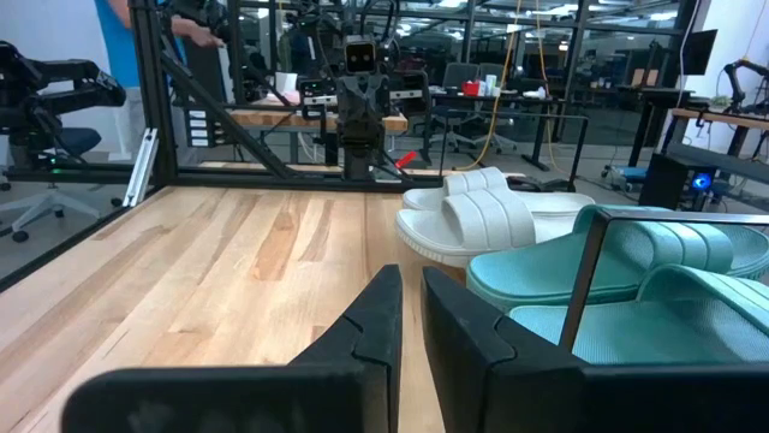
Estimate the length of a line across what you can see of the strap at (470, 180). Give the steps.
Real size ≈ 7.6 cm
Edges: (444, 185), (503, 176)
Size in the image = √((503 - 444)² + (185 - 176)²) = 60 px
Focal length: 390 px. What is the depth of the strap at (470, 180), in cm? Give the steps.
Depth = focal length · real size / size in the image = 390 · 7.6 / 60 = 49.4 cm
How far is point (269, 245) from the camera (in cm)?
53.1
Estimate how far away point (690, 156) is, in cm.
314.8
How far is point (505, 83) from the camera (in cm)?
458.5
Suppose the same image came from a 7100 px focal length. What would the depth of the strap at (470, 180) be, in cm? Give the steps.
Depth = focal length · real size / size in the image = 7100 · 7.6 / 60 = 899.3 cm
